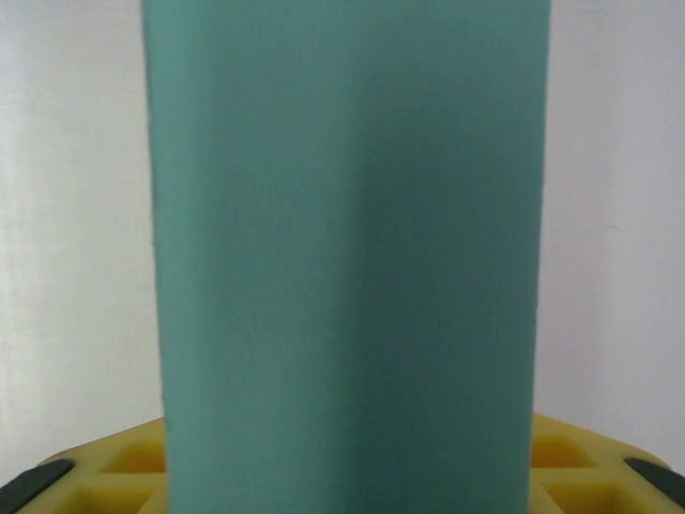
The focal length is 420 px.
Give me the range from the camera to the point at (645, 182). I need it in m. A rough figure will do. 0.18 m.
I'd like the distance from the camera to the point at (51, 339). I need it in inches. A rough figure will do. 5 in.
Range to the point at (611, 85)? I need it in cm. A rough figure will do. 17 cm.
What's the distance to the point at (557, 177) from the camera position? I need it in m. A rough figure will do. 0.17 m.
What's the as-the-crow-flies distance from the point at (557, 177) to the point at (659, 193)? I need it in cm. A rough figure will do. 6 cm.
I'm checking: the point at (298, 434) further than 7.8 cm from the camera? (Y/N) N.
